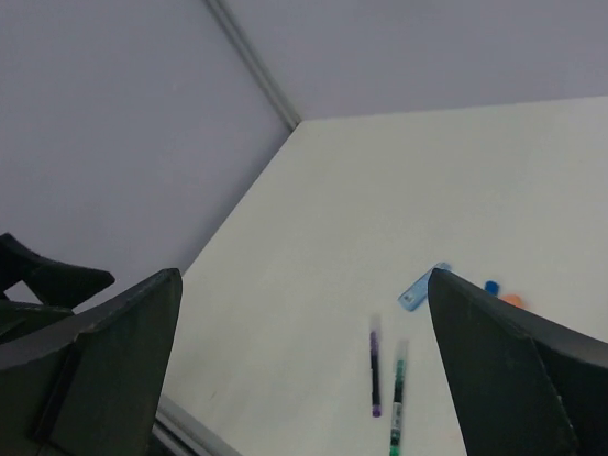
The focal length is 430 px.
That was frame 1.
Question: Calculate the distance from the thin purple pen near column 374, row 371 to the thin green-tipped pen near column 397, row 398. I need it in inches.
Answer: 1.9

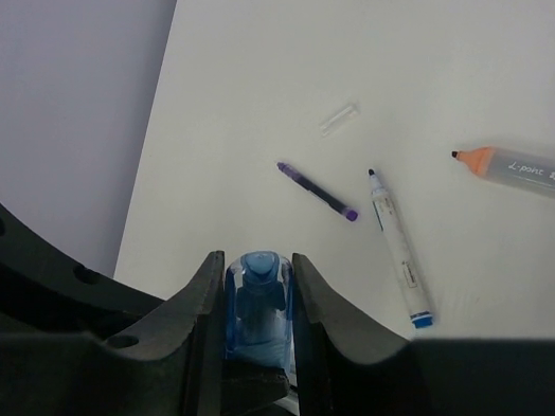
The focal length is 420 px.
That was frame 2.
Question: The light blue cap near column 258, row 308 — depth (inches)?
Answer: 5.6

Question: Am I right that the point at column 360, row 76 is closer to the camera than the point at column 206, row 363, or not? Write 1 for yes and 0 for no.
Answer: 0

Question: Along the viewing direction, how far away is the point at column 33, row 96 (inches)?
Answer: 22.2

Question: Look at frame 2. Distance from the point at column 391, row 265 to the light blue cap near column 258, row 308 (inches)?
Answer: 8.8

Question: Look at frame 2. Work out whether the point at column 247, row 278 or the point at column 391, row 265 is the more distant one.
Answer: point at column 391, row 265

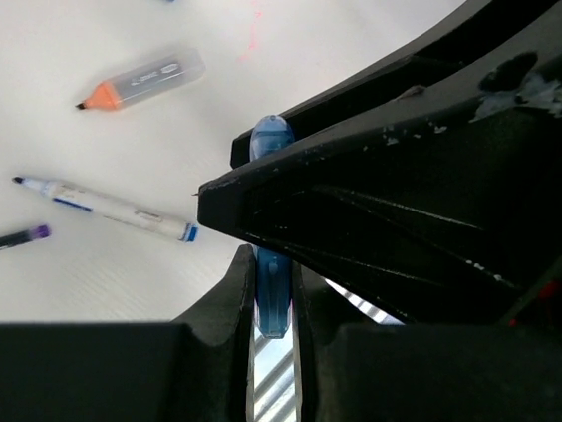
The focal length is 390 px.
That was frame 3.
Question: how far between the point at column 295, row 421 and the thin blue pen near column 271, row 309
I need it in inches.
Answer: 10.6

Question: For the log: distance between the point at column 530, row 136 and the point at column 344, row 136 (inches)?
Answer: 1.4

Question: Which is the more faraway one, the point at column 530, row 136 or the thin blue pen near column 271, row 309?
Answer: thin blue pen near column 271, row 309

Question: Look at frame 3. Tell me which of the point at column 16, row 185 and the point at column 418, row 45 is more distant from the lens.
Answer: point at column 16, row 185

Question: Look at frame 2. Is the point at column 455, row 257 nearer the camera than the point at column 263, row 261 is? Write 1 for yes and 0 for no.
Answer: 0

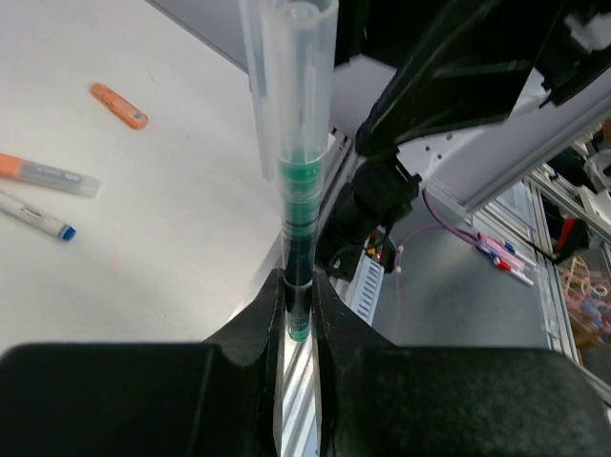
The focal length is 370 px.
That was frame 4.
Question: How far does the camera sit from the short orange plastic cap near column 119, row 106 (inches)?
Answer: 19.4

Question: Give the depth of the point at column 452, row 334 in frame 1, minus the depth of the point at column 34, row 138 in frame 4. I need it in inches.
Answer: -11.6

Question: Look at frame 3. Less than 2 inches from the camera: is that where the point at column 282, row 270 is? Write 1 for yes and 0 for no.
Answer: 0

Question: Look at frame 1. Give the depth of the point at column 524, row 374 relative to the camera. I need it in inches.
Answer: 3.3

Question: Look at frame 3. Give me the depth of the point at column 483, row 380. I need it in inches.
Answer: 1.2

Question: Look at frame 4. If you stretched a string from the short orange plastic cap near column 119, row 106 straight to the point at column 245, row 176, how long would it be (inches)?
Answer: 7.5

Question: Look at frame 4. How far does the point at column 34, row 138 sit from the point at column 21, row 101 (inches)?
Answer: 2.3

